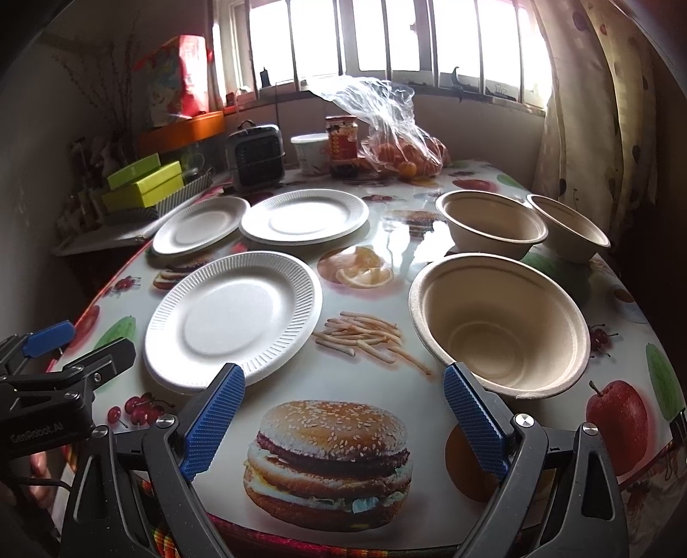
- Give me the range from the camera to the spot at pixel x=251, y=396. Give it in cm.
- 16.3cm
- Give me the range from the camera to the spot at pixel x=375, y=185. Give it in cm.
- 47.3cm
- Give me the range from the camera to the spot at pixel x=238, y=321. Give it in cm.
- 21.9cm
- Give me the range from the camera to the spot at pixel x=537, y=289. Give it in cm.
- 16.9cm
